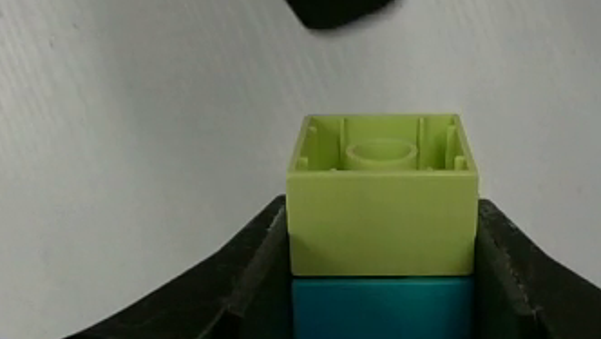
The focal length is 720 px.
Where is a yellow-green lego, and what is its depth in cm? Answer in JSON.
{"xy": [381, 187], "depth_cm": 11.5}
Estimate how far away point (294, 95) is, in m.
0.243
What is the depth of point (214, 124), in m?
0.242
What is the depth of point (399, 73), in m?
0.246
